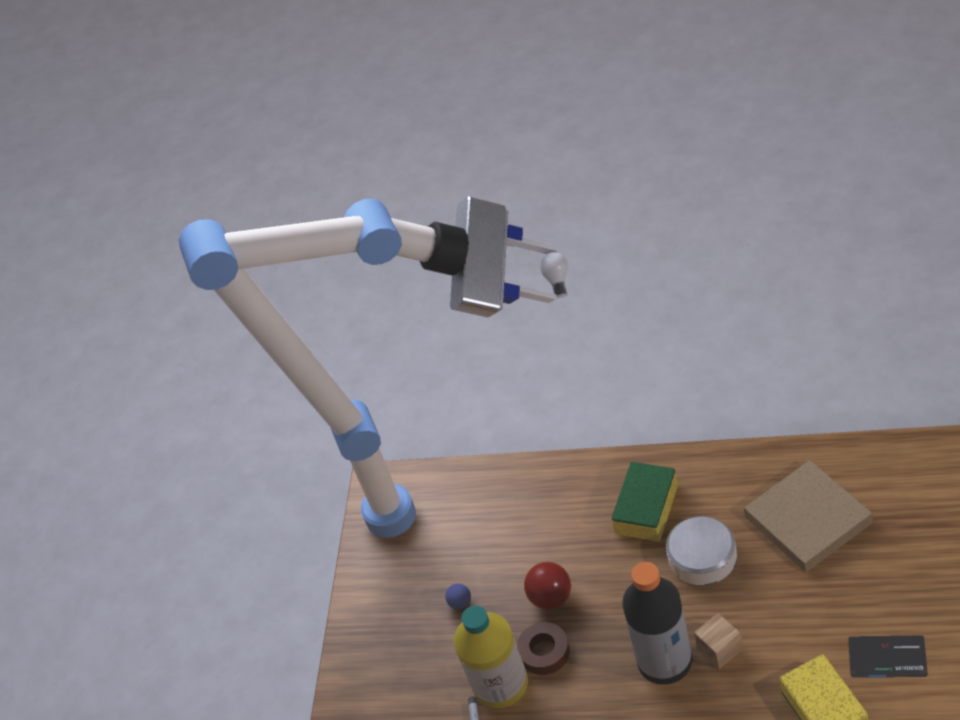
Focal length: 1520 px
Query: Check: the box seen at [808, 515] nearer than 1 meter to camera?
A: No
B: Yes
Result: A: No
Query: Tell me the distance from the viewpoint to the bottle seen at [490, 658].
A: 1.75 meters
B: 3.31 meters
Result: A: 1.75 meters
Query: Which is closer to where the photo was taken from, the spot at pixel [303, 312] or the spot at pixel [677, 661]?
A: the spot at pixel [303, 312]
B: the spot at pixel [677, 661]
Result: B: the spot at pixel [677, 661]
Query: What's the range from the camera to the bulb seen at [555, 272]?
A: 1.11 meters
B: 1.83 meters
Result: B: 1.83 meters
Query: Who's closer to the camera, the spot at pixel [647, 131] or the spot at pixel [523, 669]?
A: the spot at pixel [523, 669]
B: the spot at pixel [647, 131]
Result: A: the spot at pixel [523, 669]
